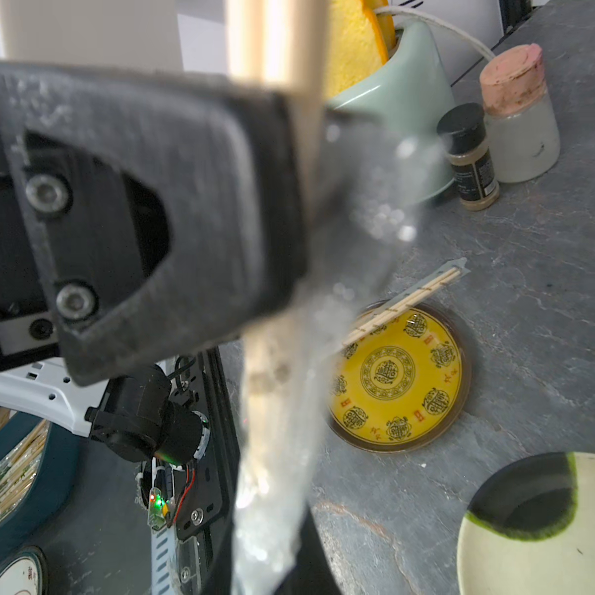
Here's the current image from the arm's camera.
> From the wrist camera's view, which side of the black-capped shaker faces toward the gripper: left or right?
left
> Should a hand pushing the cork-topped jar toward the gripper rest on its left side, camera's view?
no
